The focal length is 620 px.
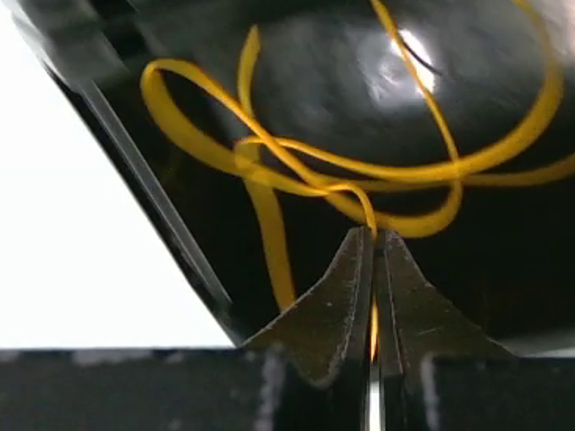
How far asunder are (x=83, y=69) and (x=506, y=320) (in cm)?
12.3

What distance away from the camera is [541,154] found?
20.0 cm

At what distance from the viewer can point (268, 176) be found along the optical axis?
8.77 inches

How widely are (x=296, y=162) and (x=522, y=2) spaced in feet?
0.305

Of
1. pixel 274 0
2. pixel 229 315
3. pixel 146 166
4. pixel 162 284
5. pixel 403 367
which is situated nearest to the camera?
pixel 403 367

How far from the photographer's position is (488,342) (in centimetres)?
8.1

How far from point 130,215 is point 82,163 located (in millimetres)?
28

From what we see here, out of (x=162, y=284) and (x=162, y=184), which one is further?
(x=162, y=284)

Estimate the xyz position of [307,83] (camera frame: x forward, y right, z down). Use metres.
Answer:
(0.204, 0.007, -0.044)

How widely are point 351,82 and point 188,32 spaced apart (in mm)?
94

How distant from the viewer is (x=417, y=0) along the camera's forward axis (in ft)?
0.593

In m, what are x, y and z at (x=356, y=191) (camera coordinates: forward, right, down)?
(0.218, 0.025, -0.009)

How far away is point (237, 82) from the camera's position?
0.677 ft

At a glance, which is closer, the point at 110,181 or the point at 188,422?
the point at 188,422

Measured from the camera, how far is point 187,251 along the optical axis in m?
0.207

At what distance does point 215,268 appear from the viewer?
20.8 centimetres

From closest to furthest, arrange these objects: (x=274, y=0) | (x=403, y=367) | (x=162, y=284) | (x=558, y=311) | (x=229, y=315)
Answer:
(x=403, y=367), (x=274, y=0), (x=558, y=311), (x=229, y=315), (x=162, y=284)

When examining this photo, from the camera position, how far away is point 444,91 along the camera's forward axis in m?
0.198

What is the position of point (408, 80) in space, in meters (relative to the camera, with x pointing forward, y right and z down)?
(0.197, 0.040, -0.045)

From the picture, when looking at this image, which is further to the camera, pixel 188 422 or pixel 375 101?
pixel 375 101

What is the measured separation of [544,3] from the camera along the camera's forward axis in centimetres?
17.4

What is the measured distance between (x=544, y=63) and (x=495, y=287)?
74 millimetres

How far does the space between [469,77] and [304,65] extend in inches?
2.14
